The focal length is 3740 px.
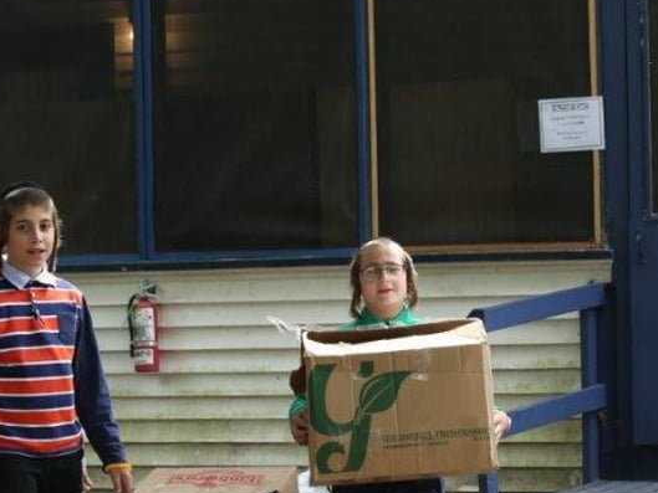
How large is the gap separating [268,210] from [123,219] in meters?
0.98

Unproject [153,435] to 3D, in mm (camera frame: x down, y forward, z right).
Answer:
(1030, 20358, -955)

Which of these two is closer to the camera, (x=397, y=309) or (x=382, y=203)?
(x=397, y=309)

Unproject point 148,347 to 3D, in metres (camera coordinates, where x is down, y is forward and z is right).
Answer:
(0.54, 20.11, -0.97)

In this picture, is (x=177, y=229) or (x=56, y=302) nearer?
(x=56, y=302)

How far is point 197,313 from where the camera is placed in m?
20.1

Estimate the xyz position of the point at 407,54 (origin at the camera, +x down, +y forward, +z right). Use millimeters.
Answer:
(-991, 19242, 403)

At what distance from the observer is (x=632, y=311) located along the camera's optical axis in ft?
60.0

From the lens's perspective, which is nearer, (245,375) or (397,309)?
(397,309)

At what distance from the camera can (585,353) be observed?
59.7ft

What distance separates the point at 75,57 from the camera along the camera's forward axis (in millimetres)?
20572

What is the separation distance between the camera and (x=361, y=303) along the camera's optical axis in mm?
11780

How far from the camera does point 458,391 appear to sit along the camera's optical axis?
10841 mm

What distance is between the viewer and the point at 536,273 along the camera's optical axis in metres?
18.8

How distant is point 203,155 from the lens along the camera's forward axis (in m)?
20.0

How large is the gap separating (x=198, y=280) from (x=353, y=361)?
30.3 feet

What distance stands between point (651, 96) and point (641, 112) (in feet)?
0.31

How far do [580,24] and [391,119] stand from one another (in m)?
1.26

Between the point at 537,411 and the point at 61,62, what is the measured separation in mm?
4621

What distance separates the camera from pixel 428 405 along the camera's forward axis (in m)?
10.8

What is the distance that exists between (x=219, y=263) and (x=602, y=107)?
2511mm
